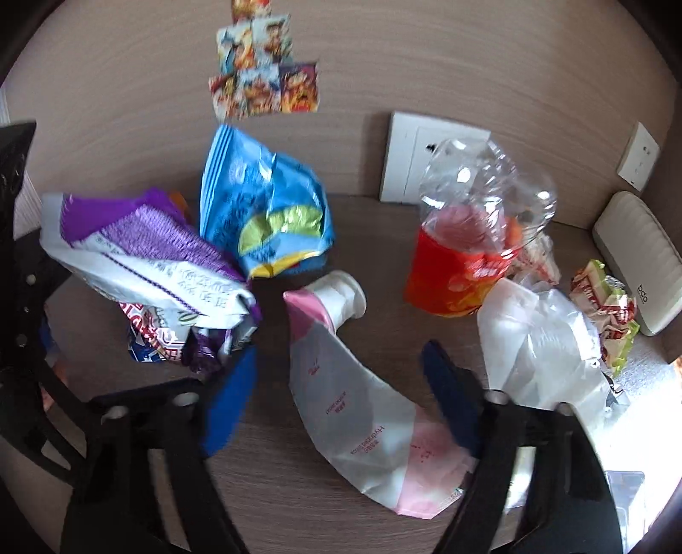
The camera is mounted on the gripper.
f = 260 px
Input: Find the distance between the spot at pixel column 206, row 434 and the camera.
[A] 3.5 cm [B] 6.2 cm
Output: [B]
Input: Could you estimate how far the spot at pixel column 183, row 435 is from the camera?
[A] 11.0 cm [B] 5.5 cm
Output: [B]
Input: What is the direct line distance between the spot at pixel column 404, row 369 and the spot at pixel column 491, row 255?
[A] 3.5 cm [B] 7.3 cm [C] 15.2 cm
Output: [B]
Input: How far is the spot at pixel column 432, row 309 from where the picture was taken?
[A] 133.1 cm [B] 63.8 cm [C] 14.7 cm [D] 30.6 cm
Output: [C]
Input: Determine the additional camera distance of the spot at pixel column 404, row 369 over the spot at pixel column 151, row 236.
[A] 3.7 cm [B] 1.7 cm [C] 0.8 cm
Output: [A]
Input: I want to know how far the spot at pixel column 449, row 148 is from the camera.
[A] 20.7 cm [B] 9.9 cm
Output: [B]
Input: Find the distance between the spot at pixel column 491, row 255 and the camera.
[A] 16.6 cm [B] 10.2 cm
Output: [B]
